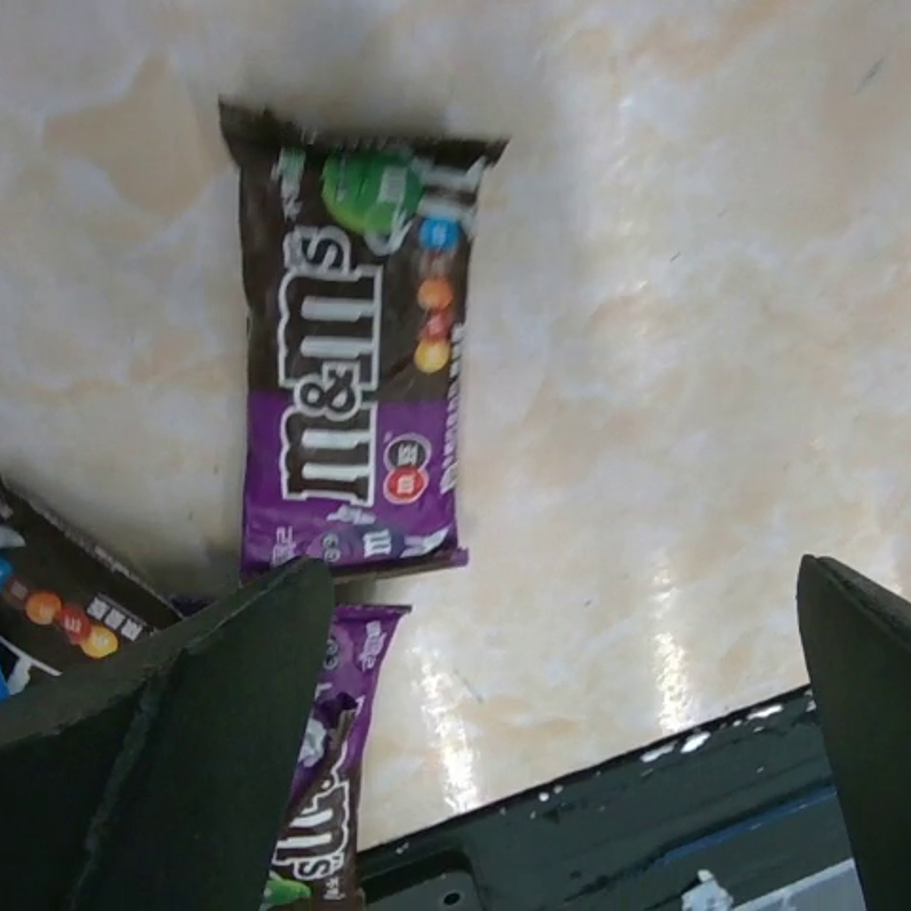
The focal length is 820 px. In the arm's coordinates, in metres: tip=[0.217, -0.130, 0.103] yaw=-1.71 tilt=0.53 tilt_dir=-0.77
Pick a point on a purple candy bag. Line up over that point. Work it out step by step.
Purple candy bag: at (355, 204)
Spot straight below the gripper: (465, 405)
Error right in the picture ≈ -0.024 m
Error up in the picture ≈ 0.053 m
Picture right, in the arm's axes = (cos(yaw), sin(yaw)) = (cos(-1.71), sin(-1.71)) = (-0.139, -0.990)
Picture up, in the arm's axes = (-sin(yaw), cos(yaw)) = (0.990, -0.139)
Move = error right × picture right + error up × picture up = -0.024 × (-0.139, -0.990) + 0.053 × (0.990, -0.139) = (0.056, 0.016) m
Target = tip + move = (0.217, -0.130) + (0.056, 0.016) = (0.273, -0.114) m
Distance to move = √(0.056² + 0.016²) = 0.058 m
Already lined up (within 0.02 m)? 0.058 ≥ 0.02, so no
